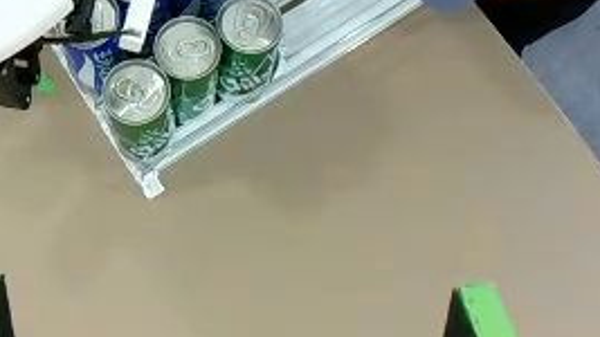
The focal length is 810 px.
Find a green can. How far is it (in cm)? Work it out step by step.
Location: (135, 88)
Edges: (106, 114), (168, 107)
Apparent size = √((168 - 106)² + (114 - 107)²) = 62 px
Actual size ≈ 4.7 cm
Distance from the camera = focal length × actual size / apparent size = 810 × 4.7 / 62 = 61.4 cm
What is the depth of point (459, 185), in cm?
72.5
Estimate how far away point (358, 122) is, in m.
0.744
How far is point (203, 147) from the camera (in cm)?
73.6
